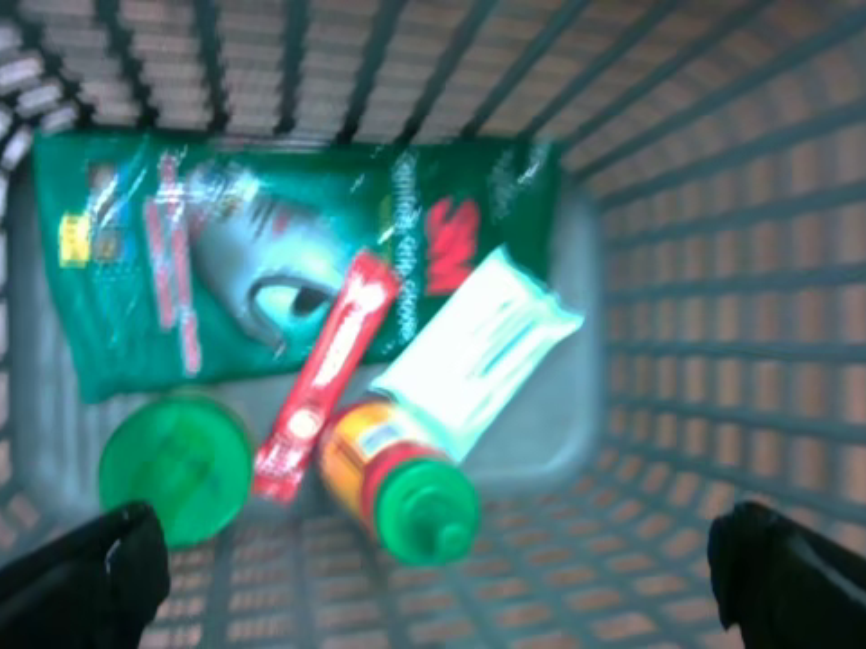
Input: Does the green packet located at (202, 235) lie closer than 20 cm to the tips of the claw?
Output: no
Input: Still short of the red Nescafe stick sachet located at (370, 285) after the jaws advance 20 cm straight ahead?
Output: yes
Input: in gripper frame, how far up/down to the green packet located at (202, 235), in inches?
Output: The up/down move of the end effector in its own frame that lines it up with the green packet located at (202, 235) is 0.8 in down.
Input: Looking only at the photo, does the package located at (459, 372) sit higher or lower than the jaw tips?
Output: The package located at (459, 372) is higher in the photo.
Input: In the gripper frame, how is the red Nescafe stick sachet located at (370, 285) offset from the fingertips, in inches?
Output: Shift 1.8 in to the left, 2.3 in down and 9.9 in forward.
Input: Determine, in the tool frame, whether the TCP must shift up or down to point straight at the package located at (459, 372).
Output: For pointing at the package located at (459, 372), the required vertical shift in the tool frame is down.
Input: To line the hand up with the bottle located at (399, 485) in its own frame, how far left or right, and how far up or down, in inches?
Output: To center the bottle located at (399, 485) on the tool axis, the gripper moves 0.7 in to the left and 3.2 in down.
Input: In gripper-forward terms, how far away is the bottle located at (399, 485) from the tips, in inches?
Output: Something like 4.0 in.
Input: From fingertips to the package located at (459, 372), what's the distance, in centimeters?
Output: It measures 26.2 cm.
